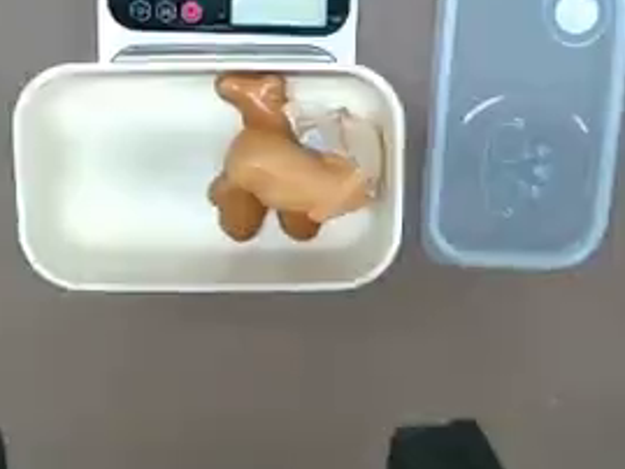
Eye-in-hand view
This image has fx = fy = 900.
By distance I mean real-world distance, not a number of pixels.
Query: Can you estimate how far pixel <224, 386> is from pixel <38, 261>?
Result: 6.9 in.
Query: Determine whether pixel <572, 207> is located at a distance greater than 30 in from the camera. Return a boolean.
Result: False
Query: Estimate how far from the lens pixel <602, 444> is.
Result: 24.3 in.
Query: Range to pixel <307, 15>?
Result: 20.1 in.
